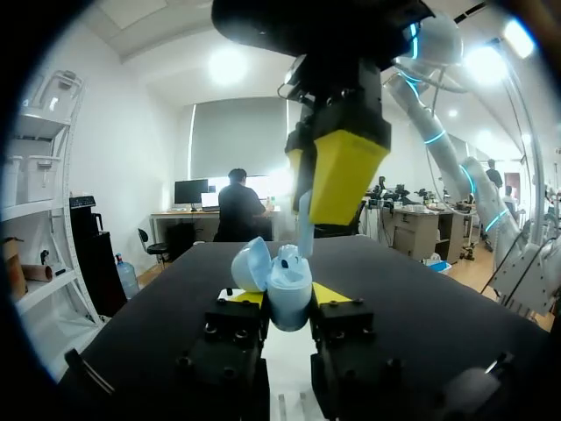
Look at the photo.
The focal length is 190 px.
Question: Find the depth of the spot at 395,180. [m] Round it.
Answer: Looks like 2.7m.

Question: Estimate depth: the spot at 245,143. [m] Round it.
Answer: It's roughly 2.6m from the lens.

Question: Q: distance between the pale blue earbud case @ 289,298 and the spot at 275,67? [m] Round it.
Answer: I'd say 2.5m.

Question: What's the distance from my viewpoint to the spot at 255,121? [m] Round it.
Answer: About 2.5m from the camera.

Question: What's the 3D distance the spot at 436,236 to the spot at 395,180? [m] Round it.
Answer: About 1.6m apart.

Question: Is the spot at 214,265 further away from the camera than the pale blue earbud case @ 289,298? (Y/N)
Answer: Y

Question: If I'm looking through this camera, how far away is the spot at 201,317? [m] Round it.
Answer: Approximately 0.2m.

